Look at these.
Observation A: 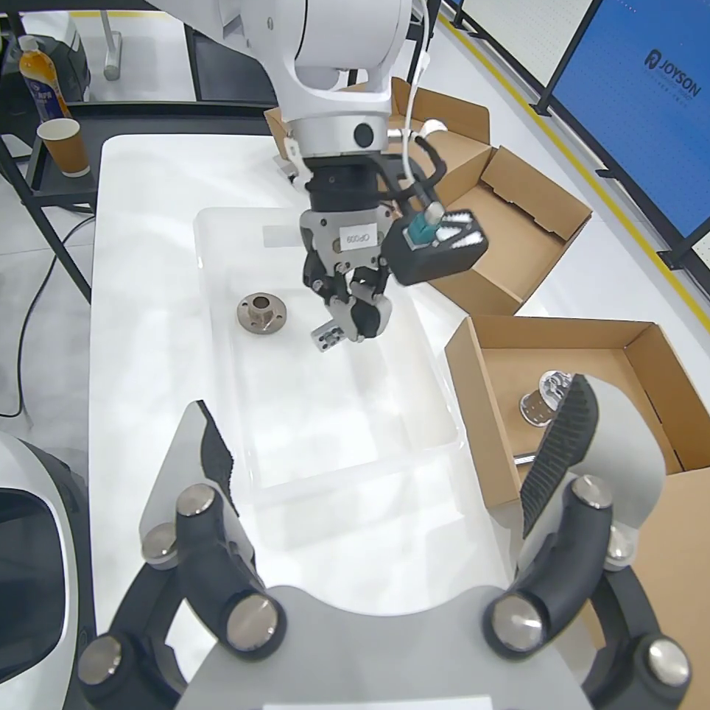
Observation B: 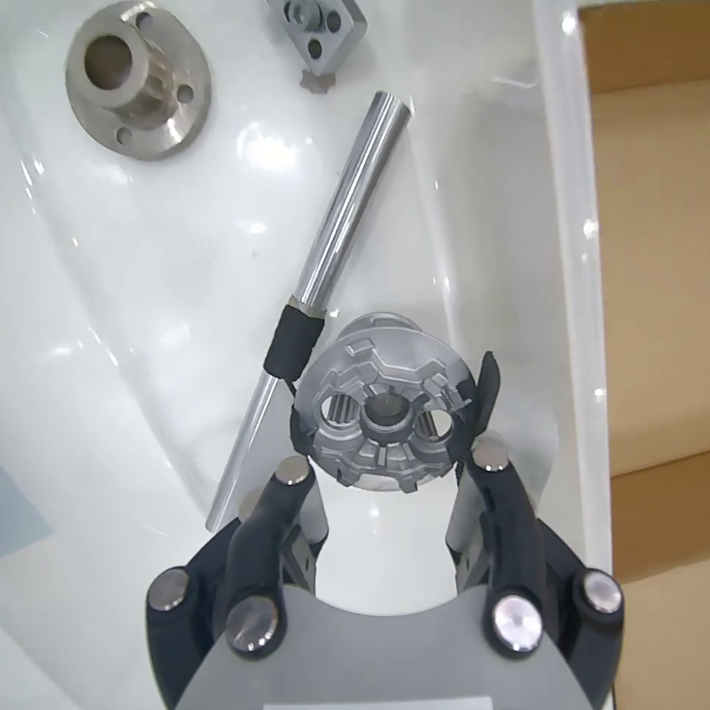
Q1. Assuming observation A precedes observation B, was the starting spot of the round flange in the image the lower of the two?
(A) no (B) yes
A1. (B) yes

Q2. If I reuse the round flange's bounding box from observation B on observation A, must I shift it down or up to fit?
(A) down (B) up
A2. (A) down

